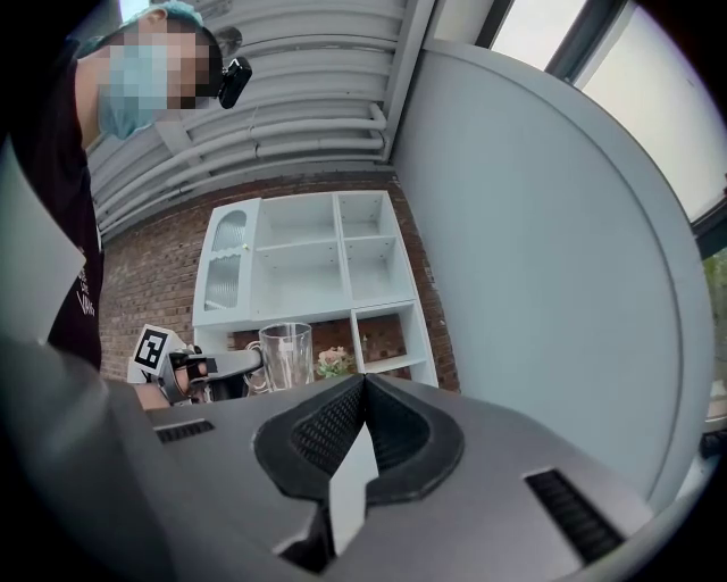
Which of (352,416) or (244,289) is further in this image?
(244,289)

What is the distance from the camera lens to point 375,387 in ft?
0.30

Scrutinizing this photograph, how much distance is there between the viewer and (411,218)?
1.28 meters

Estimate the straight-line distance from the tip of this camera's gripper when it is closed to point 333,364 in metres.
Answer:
0.69

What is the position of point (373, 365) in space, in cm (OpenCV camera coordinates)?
(3.8, 35.2, 74.9)

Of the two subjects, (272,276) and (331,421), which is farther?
(272,276)

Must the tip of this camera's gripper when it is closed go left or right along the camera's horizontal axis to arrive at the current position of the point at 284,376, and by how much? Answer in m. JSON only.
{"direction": "left", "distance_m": 0.105}

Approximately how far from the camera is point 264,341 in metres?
0.22

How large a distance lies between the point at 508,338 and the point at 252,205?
139.5 cm

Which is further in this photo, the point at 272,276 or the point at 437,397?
the point at 272,276

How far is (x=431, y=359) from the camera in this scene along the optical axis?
2.153 feet

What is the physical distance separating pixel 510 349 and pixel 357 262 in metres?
0.90

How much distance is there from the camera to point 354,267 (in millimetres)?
1001

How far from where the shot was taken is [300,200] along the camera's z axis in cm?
85.7

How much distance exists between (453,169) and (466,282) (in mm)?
621

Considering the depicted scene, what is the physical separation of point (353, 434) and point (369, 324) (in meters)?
0.90

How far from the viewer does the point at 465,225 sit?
0.78m

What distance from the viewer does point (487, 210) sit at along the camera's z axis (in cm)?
62.6

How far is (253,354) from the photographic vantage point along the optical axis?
20.8cm

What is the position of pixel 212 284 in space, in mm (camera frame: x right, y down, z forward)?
(-682, -20, 621)

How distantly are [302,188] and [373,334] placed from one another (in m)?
1.27

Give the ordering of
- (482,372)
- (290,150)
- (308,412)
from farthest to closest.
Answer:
(290,150), (482,372), (308,412)

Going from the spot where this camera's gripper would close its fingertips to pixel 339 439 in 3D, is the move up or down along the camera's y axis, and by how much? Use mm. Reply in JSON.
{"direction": "down", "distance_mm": 31}

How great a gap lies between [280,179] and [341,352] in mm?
1514

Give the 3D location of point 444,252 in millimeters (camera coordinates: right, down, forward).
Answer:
(493, -224, 990)

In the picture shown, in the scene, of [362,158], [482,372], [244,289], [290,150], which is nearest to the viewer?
[244,289]

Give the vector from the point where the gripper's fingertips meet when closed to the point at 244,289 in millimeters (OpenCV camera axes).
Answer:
(-495, -52, 525)
